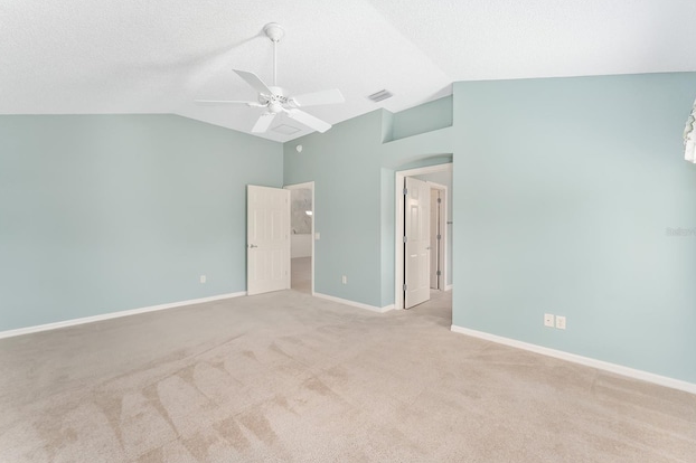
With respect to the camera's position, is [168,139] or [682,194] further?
[168,139]

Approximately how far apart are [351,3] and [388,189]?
8.09ft

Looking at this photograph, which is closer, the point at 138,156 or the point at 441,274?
the point at 138,156

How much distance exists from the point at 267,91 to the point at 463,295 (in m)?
2.88

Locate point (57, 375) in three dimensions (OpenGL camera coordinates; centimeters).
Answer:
(-243, -120, -244)

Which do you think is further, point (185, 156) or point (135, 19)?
point (185, 156)

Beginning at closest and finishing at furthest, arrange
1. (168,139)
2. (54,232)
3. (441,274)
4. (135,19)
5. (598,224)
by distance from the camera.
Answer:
(135,19)
(598,224)
(54,232)
(168,139)
(441,274)

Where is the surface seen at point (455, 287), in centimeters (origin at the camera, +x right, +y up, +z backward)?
(125, -65, -338)

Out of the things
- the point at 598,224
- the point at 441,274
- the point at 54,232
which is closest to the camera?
the point at 598,224

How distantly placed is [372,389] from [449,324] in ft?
5.83

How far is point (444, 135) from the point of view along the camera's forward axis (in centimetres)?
348

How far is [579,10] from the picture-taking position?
6.23ft

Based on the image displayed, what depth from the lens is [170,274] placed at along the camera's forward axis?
444 cm

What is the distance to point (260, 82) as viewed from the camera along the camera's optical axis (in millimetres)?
2119

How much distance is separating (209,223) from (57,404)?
123 inches

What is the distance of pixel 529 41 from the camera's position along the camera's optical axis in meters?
2.31

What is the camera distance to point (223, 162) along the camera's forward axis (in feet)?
16.3

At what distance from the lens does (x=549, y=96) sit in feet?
9.13

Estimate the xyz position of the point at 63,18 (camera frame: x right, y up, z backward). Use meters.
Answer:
(-1.97, 1.48, -2.02)

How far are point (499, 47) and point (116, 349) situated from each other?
179 inches

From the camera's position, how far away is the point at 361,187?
4.43m

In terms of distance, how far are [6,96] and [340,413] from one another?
14.4 ft

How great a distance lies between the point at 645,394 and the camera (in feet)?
7.14
